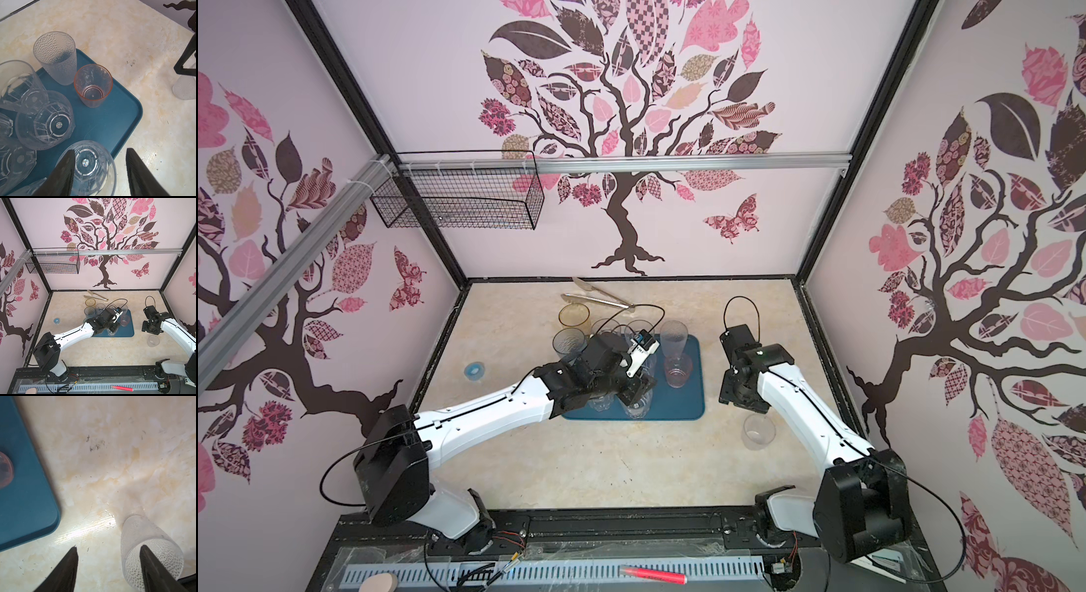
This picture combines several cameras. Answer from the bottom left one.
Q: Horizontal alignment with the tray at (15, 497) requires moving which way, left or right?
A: That's left.
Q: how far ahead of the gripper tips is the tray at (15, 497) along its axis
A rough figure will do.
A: The tray at (15, 497) is 9 cm ahead.
